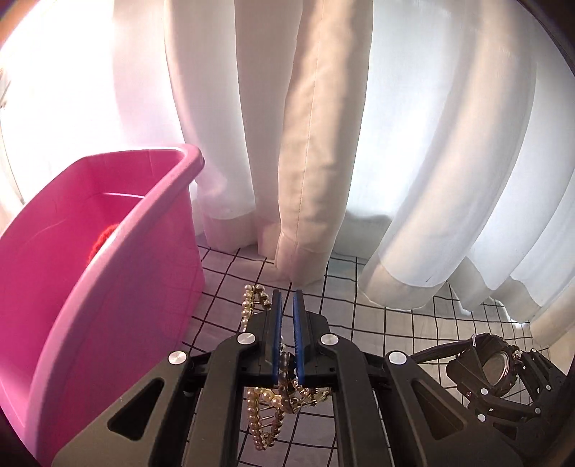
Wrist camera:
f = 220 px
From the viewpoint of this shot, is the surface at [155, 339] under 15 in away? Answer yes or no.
Yes.
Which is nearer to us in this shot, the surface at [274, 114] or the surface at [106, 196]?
The surface at [274, 114].
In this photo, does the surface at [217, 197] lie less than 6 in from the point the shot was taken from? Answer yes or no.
No.
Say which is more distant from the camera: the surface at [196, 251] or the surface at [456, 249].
The surface at [196, 251].
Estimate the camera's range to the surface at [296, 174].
About 8.5 in.
